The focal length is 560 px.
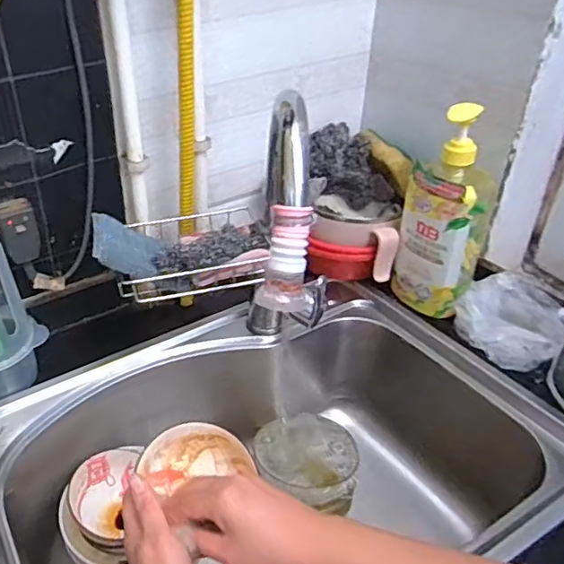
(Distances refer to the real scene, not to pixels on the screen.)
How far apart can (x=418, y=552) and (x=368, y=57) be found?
2.262ft

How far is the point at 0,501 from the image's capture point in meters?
0.52

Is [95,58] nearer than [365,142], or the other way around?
[95,58]

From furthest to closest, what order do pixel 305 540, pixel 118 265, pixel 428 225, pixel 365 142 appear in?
pixel 365 142 > pixel 428 225 > pixel 118 265 > pixel 305 540

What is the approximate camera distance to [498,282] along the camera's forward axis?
0.77m

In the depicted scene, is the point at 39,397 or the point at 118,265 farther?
the point at 39,397

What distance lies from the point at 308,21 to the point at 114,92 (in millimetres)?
301

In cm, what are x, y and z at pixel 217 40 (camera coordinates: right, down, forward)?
(-8.4, -29.9, 69.2)

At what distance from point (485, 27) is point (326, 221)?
295mm

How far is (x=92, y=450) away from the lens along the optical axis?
68.6cm

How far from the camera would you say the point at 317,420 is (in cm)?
72.6

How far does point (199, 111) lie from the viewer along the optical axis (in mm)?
694

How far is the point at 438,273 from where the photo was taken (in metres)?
0.76

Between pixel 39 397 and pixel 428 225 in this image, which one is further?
pixel 428 225

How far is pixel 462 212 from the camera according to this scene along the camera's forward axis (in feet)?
2.30

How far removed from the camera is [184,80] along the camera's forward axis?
62.0 centimetres

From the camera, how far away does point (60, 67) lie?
1.914 ft

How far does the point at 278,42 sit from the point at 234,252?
325mm

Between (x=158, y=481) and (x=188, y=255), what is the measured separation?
22.7 centimetres

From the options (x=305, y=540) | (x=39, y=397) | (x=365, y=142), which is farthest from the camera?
(x=365, y=142)

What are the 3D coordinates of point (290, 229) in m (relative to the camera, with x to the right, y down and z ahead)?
(0.004, -0.041, 0.452)

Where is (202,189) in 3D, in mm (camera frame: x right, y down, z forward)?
(-112, -126, 754)

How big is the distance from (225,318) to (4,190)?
1.117 feet
